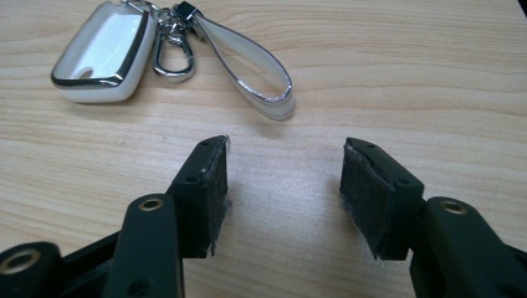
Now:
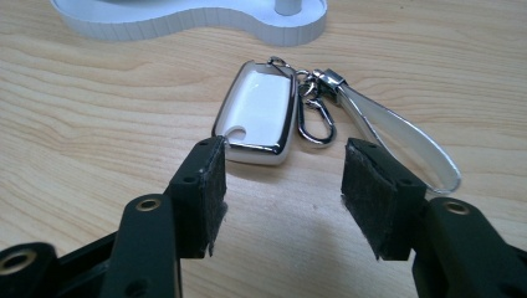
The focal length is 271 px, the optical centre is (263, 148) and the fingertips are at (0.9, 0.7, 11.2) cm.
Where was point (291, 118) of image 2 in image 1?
[137, 51]
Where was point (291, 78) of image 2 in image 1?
[145, 15]
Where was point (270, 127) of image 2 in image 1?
[115, 62]
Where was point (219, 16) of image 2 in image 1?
out of view
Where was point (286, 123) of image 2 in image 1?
[129, 55]
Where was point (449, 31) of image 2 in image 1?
out of view
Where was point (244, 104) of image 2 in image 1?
[95, 45]
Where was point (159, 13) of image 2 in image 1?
out of view
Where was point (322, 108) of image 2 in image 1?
[184, 44]
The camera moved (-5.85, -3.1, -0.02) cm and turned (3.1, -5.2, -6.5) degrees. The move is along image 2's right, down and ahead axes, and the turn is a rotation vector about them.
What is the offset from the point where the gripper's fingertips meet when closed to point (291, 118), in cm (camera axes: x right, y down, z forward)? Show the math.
In image 1: (137, 51)
Lens distortion: small
With the camera's turn undone = (137, 51) rotated by (-3.1, 5.2, 6.5) degrees = (178, 59)
Parallax in x = 178 - 291 = -113 px
Pixels from centre = 178 - 263 = -85 px
Depth = (focal length · move right - pixels from centre · move ahead) / parallax = (271 · (-5.85) - (-85) · (-0.02)) / (-113) = (-1585.35 - 1.7) / (-113) = -1587.05 / (-113) = 14.0 cm
Right of the camera = (x - centre x) · depth / focal length = (291 - 263) · 14.0 / 271 = 1.4 cm
Down from the camera = (y - centre y) · depth / focal length = (118 - 148) · 14.0 / 271 = -1.5 cm
From the fingertips = (right, down, depth) - fingertips = (1.4, -1.5, 14.0) - (0.9, 0.7, 11.2) = (0.5, -2.2, 2.8) cm
Is that point where the fingertips would close? no
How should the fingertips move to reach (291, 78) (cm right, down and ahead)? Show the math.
In image 1: (145, 15)
Lens distortion: small
With the camera's turn undone = (145, 15) rotated by (-3.1, 5.2, 6.5) degrees = (190, 26)
Parallax in x = 190 - 291 = -101 px
Pixels from centre = 190 - 263 = -73 px
Depth = (focal length · move right - pixels from centre · move ahead) / parallax = (271 · (-5.85) - (-73) · (-0.02)) / (-101) = (-1585.35 - 1.46) / (-101) = -1586.81 / (-101) = 15.7 cm
Right of the camera = (x - centre x) · depth / focal length = (291 - 263) · 15.7 / 271 = 1.6 cm
Down from the camera = (y - centre y) · depth / focal length = (78 - 148) · 15.7 / 271 = -4.1 cm
From the fingertips = (right, down, depth) - fingertips = (1.6, -4.1, 15.7) - (0.9, 0.7, 11.2) = (0.7, -4.8, 4.5) cm
Is that point where the fingertips would close? no
